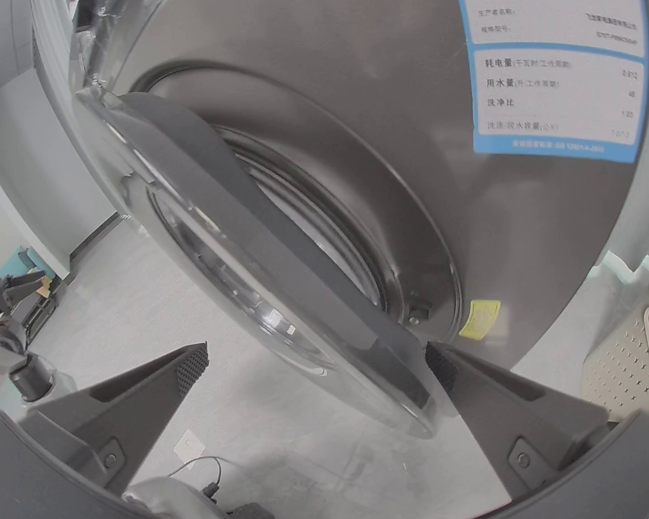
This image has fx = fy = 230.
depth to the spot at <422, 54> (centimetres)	5.6
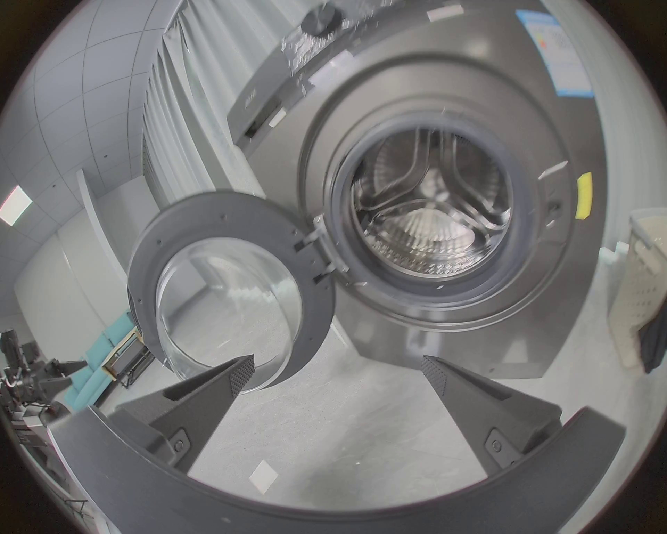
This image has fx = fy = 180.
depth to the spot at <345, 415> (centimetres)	47.2
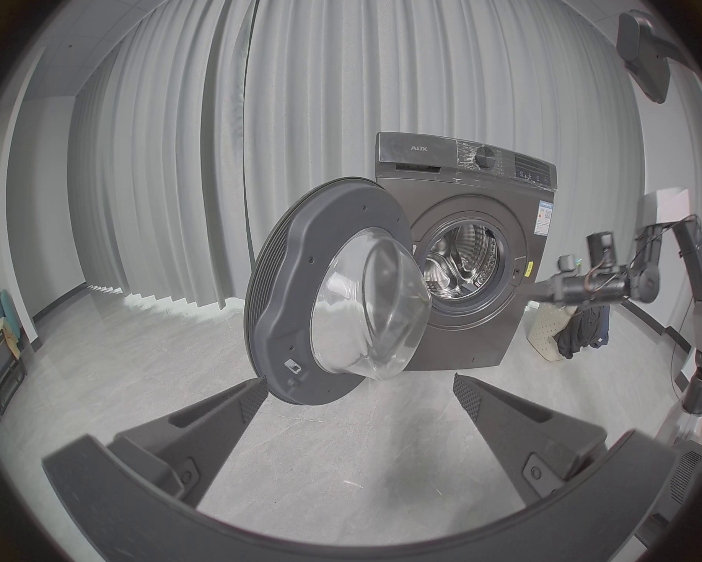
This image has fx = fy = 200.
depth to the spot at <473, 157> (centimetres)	42.7
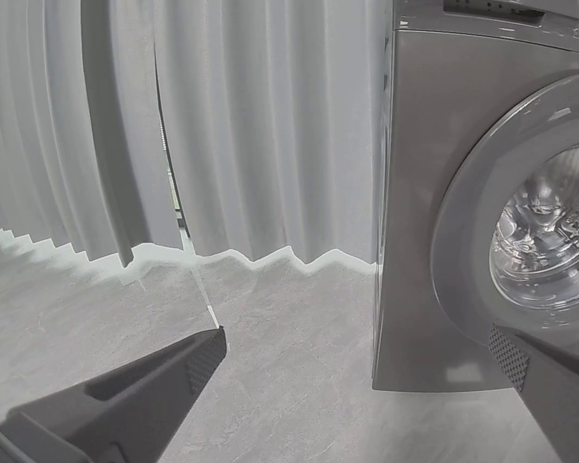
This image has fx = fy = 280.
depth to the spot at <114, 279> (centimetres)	107.1
